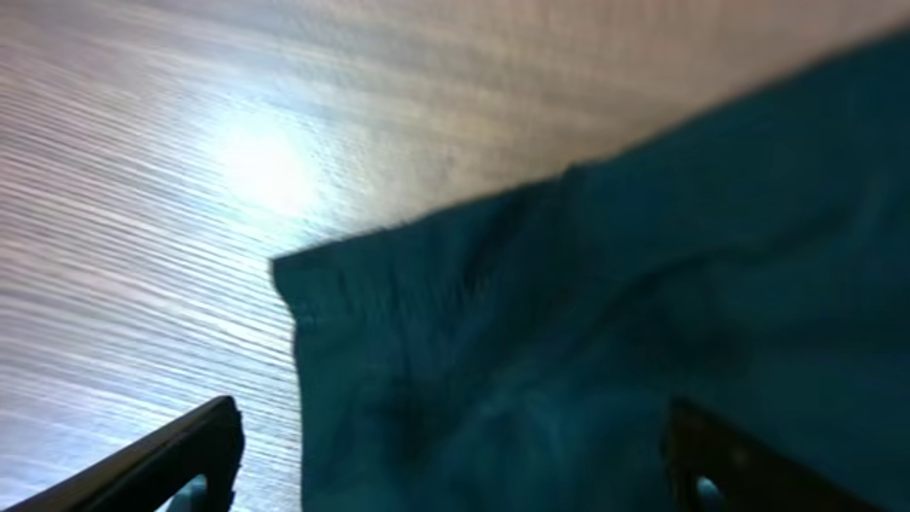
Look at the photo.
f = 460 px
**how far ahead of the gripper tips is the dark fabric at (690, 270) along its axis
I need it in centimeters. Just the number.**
9.9

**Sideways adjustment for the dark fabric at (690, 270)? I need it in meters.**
0.099 to the right

